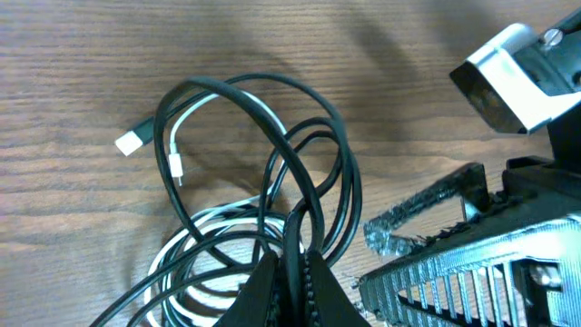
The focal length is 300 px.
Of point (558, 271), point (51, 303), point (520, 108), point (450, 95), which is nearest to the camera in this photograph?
point (558, 271)

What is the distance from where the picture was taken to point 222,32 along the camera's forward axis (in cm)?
24.4

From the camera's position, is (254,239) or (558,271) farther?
(254,239)

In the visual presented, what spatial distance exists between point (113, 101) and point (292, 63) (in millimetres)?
145

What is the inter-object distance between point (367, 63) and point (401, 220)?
0.161 m

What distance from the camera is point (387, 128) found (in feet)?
0.904

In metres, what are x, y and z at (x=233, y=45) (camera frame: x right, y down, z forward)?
(-0.049, -0.099, 0.245)

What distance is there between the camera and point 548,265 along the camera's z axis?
9.7 cm

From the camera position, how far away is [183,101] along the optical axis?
9.00 inches

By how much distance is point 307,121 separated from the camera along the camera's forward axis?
9.92 inches

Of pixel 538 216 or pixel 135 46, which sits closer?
pixel 538 216

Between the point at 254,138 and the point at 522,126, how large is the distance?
0.571 feet

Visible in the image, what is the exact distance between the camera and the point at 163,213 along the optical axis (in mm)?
218

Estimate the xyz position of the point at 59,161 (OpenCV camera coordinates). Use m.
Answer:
(-0.163, -0.002, 0.203)

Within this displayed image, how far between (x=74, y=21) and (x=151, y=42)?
0.175 feet

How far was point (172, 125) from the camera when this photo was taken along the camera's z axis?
0.738 feet

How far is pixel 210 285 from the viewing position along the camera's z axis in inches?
8.68
